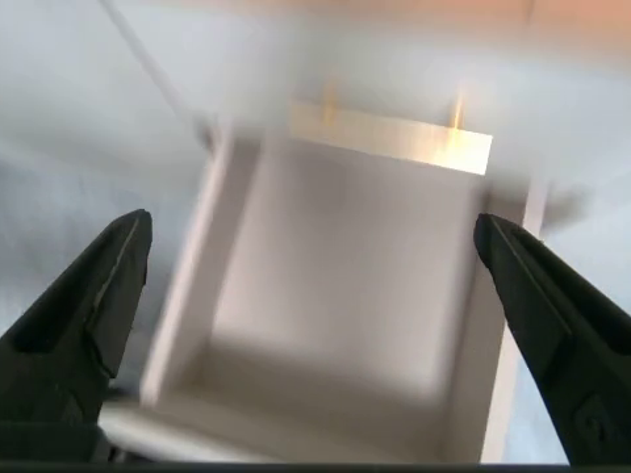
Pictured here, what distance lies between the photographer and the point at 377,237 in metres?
0.549

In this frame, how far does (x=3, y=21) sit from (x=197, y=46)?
0.480 ft

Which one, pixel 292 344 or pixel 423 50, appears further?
pixel 292 344

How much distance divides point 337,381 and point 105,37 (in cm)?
43.9

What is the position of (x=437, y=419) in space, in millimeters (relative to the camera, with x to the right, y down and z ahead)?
(144, 219, 523)

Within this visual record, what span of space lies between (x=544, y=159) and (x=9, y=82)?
0.467 meters

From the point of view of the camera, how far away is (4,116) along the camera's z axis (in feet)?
1.579

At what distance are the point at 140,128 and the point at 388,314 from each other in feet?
1.172

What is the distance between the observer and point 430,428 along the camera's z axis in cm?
52.2

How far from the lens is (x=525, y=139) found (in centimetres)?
30.1

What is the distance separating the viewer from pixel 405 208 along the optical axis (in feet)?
1.806

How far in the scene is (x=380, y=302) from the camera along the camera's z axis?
0.538 metres

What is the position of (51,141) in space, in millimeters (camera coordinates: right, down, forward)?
(-352, -128, 545)

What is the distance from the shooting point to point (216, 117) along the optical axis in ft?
1.212

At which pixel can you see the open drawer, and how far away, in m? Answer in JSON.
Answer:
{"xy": [352, 250], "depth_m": 0.549}

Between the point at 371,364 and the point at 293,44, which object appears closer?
the point at 293,44

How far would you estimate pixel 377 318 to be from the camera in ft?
1.759
